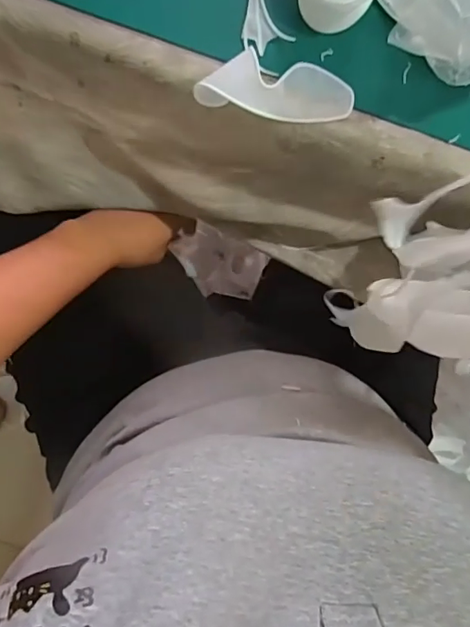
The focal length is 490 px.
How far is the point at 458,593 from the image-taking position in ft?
0.642

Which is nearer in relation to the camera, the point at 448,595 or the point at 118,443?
the point at 448,595

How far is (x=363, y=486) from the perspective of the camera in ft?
0.774

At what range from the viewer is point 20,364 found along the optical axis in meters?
0.484

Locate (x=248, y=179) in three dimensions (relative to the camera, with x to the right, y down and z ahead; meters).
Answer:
(0.011, -0.114, 0.414)

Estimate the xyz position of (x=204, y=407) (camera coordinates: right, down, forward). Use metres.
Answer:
(-0.023, 0.070, 0.363)

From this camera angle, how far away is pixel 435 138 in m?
0.354

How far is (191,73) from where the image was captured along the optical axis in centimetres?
34.0

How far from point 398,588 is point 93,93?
1.232ft

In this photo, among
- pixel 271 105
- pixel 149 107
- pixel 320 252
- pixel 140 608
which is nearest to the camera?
pixel 140 608

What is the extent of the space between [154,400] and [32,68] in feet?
0.896

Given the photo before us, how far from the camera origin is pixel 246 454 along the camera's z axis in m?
0.247

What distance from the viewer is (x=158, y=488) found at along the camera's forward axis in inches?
8.90

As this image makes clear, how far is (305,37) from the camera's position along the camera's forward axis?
13.87 inches

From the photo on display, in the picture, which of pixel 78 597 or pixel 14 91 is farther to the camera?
pixel 14 91

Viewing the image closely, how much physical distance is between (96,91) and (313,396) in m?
0.286

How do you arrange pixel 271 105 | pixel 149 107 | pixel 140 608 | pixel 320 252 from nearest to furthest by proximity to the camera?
pixel 140 608
pixel 271 105
pixel 149 107
pixel 320 252

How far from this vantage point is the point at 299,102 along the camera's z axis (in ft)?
1.109

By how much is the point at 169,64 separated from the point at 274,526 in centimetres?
30.1

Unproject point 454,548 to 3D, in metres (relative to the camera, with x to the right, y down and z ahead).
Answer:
(0.096, 0.103, 0.214)

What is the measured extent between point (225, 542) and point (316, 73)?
310mm

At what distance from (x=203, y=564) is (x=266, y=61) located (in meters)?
0.317
